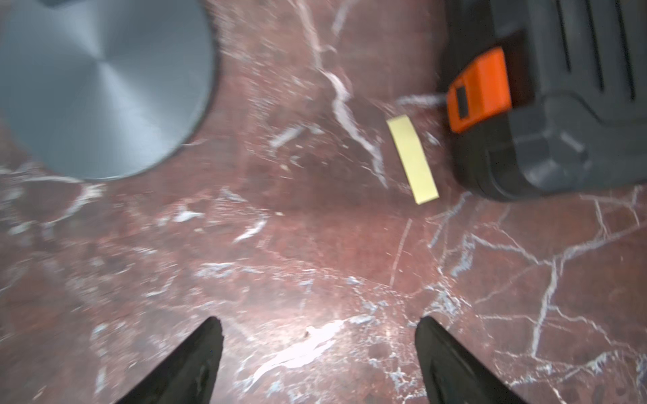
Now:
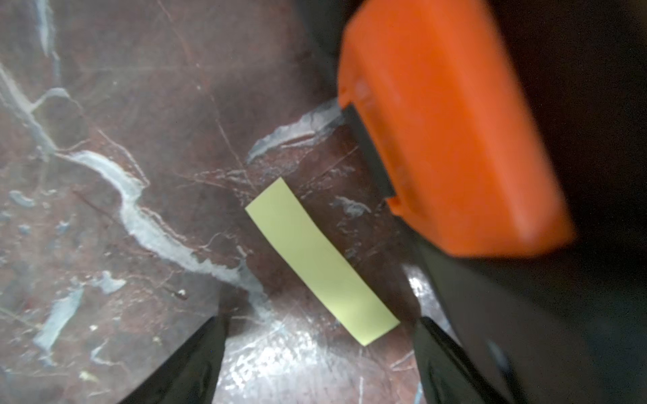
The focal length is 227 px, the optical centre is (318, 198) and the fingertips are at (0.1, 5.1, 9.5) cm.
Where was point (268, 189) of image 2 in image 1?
[400, 118]
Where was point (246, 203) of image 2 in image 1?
[387, 119]
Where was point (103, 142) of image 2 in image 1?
[340, 73]
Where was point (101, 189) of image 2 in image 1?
[331, 90]
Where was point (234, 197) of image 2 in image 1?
[384, 115]
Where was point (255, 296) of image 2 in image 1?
[377, 161]
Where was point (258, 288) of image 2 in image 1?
[379, 158]
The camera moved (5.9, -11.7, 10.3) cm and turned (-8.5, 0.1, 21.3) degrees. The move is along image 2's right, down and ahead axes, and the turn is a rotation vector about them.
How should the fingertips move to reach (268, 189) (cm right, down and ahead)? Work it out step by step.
Same point in image 1: (400, 118)
Lens distortion: small
Without the rotation = (400, 118) rotated by (8.5, -0.1, -21.3) degrees = (362, 52)
Parallax in y = 52 - 189 = -137 px
Pixels from centre = 52 - 198 = -146 px
Depth = (focal length * move down - pixels from centre * move ahead) / parallax = (227 * (-11.7) - (-146) * 10.3) / (-137) = (-2655.9 - (-1503.8)) / (-137) = -1152.1 / (-137) = 8.4 cm
Right of the camera = (x - centre x) * depth / focal length = (268 - 318) * 8.4 / 227 = -1.9 cm
Down from the camera = (y - centre y) * depth / focal length = (189 - 198) * 8.4 / 227 = -0.3 cm
Offset = (right, down, depth) - fingertips = (-1.9, -0.3, 8.4) - (0.1, 5.1, 9.5) = (-2.0, -5.4, -1.1) cm
If I closed now, would that point be between the fingertips? no
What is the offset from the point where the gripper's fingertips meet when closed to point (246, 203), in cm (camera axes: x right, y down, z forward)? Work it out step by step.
Same point in image 1: (387, 119)
Lens distortion: small
Without the rotation = (387, 119) rotated by (8.5, -0.1, -21.3) degrees = (349, 58)
Parallax in y = 58 - 203 = -145 px
Pixels from centre = 58 - 198 = -140 px
Depth = (focal length * move down - pixels from centre * move ahead) / parallax = (227 * (-11.7) - (-140) * 10.3) / (-145) = (-2655.9 - (-1442)) / (-145) = -1213.9 / (-145) = 8.4 cm
Right of the camera = (x - centre x) * depth / focal length = (246 - 318) * 8.4 / 227 = -2.7 cm
Down from the camera = (y - centre y) * depth / focal length = (203 - 198) * 8.4 / 227 = 0.2 cm
Offset = (right, down, depth) - fingertips = (-2.7, 0.2, 8.4) - (0.1, 5.1, 9.5) = (-2.8, -4.9, -1.1) cm
If I closed now, would that point be between the fingertips? no
